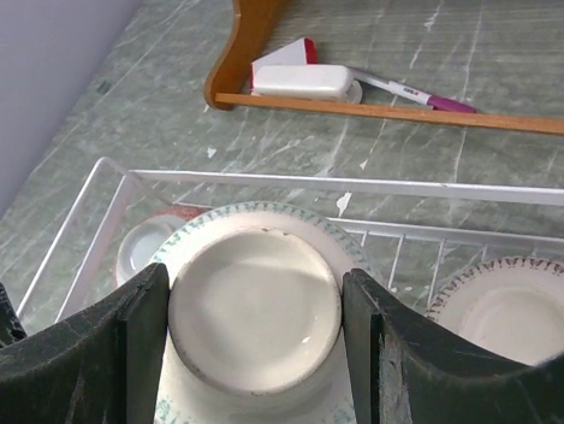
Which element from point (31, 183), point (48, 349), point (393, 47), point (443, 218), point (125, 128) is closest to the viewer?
point (48, 349)

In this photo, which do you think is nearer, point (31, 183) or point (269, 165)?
point (269, 165)

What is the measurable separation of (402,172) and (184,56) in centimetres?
37.3

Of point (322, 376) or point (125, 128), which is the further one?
point (125, 128)

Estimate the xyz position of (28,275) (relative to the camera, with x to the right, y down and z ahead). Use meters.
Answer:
(-0.313, 0.078, 0.575)

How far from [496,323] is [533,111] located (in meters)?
0.211

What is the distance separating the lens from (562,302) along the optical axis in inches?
7.97

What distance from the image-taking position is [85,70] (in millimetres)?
751

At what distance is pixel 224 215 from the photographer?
16.9cm

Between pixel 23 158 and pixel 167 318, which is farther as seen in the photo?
pixel 23 158

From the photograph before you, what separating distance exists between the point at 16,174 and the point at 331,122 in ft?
1.687

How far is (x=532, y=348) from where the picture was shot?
0.203 meters

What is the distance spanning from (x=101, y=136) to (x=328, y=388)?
1.901ft

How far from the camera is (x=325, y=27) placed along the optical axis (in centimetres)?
51.4

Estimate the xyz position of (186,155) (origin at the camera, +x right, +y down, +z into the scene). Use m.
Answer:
(-0.107, -0.063, 0.530)

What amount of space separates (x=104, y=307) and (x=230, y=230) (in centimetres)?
6.3

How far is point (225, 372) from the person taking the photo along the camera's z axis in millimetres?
136

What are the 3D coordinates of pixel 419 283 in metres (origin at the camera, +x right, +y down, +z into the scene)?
(0.099, 0.052, 0.340)

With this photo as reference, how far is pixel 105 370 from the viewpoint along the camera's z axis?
0.091 meters

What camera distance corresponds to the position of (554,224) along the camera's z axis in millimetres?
315

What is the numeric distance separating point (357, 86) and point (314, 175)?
91mm

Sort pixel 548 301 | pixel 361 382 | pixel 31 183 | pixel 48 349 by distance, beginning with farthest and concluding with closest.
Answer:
pixel 31 183 > pixel 548 301 > pixel 361 382 > pixel 48 349

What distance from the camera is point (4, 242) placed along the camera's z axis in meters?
0.635
